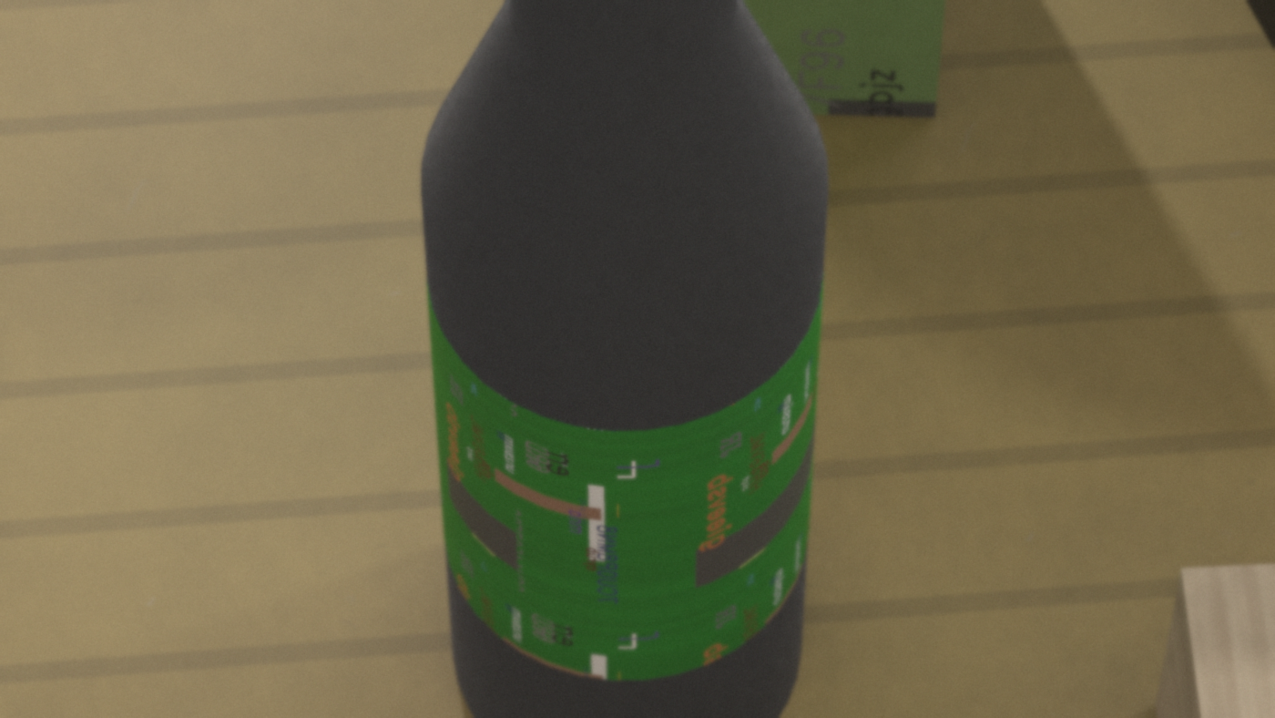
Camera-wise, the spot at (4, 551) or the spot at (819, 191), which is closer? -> the spot at (819, 191)
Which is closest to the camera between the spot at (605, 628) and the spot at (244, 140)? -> the spot at (605, 628)
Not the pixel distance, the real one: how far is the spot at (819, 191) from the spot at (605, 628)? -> 94 mm
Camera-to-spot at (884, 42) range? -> 850 mm
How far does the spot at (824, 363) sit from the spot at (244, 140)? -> 116 mm
